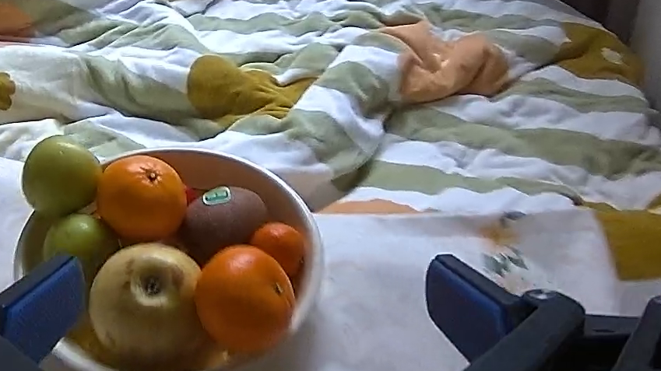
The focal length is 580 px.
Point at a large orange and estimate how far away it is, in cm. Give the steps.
Position in the image: (244, 293)
Opposite edges: (208, 263), (282, 337)
Size in pixels = sqrt((282 - 208)^2 + (337 - 263)^2) = 105 px
Real size: about 5.5 cm
Distance from the camera = focal length * real size / size in pixels = 580 * 5.5 / 105 = 30.4 cm
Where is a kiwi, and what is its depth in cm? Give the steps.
Position in the image: (223, 220)
Opposite edges: (181, 239), (262, 199)
Size in pixels = sqrt((262 - 181)^2 + (239 - 199)^2) = 90 px
Real size: about 5.9 cm
Distance from the camera = focal length * real size / size in pixels = 580 * 5.9 / 90 = 38.0 cm
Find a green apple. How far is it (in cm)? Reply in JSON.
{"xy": [58, 174], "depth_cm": 34.5}
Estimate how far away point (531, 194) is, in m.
0.633
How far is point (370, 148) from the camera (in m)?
0.740
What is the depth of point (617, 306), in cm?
32.9
